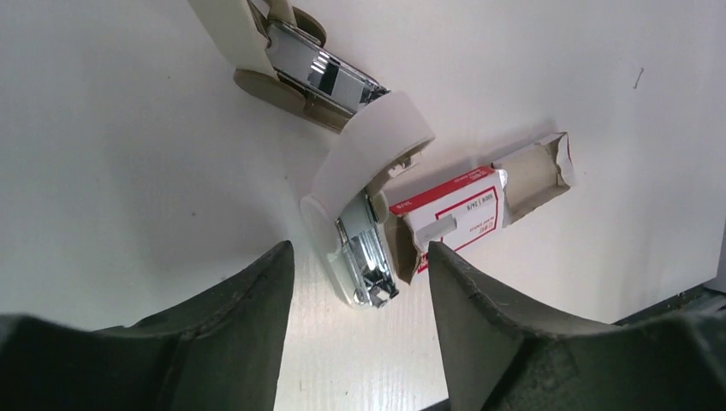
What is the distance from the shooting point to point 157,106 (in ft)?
0.40

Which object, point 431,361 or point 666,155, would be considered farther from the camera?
point 666,155

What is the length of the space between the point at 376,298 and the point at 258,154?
79mm

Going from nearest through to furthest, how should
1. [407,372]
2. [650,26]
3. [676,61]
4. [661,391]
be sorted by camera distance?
[661,391] < [407,372] < [650,26] < [676,61]

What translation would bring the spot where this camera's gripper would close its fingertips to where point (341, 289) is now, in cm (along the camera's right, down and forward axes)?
(-0.9, 1.9, 1.8)

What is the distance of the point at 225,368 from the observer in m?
0.08

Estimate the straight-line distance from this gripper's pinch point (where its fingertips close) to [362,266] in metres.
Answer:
0.01

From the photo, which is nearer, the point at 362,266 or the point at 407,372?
the point at 362,266

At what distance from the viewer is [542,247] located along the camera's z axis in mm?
258

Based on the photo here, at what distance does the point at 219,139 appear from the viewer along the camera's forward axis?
134mm

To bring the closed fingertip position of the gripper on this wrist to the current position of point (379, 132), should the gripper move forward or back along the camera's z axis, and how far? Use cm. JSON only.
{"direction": "back", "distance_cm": 5.6}

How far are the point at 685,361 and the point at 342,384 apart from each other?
166mm

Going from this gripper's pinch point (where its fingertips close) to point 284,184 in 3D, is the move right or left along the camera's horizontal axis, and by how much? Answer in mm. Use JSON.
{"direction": "left", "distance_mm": 31}

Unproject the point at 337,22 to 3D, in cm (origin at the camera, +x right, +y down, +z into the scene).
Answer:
(-1.2, -7.8, 15.4)

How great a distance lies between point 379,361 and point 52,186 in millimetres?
155

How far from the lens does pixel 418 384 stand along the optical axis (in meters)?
0.21

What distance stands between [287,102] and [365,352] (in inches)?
4.90

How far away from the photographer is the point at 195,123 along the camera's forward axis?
0.424ft

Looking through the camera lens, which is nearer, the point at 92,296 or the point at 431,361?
the point at 92,296

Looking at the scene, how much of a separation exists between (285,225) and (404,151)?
0.250 feet

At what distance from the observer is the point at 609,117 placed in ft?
0.94

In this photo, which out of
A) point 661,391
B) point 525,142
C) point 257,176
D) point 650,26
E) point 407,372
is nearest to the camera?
point 661,391

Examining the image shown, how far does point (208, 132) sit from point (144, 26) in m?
0.04

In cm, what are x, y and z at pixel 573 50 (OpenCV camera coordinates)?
(14.0, -10.7, 24.8)

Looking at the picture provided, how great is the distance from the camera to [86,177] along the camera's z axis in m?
0.12

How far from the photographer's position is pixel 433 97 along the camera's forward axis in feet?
0.61

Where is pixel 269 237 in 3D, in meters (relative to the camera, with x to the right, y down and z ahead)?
(-0.039, 0.012, 0.149)
